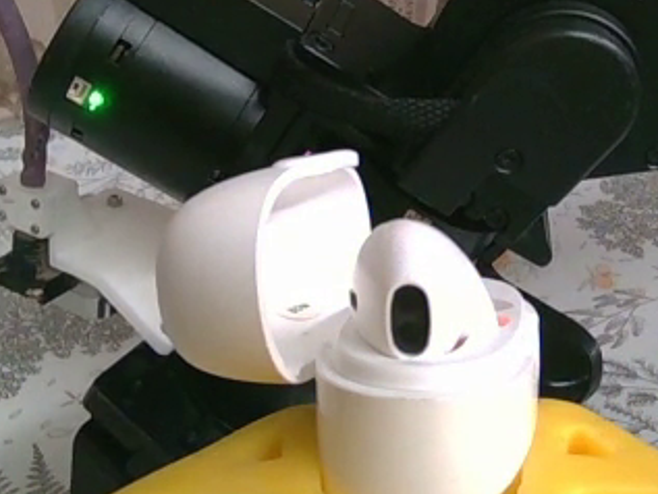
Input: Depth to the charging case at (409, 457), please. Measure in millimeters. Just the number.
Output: 71
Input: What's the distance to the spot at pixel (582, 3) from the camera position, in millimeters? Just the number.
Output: 159
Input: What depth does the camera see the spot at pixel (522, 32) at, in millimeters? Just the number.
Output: 158
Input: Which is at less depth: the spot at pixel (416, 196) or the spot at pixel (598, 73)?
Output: spot at pixel (598, 73)
